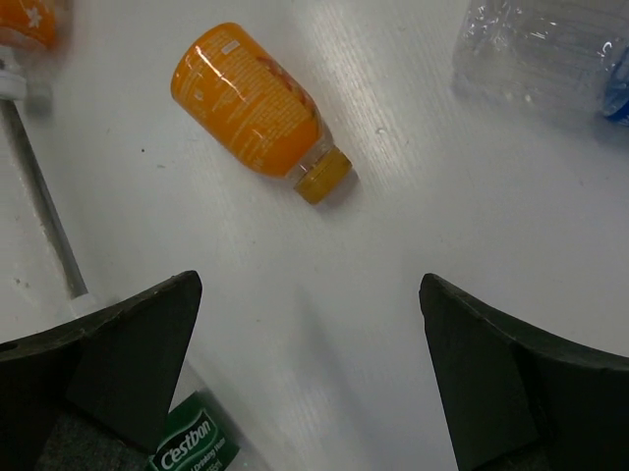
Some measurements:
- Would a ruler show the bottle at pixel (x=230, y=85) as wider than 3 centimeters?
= yep
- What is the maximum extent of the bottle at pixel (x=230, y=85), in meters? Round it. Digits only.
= 0.12
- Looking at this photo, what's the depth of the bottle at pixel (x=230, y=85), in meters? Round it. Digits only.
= 0.22
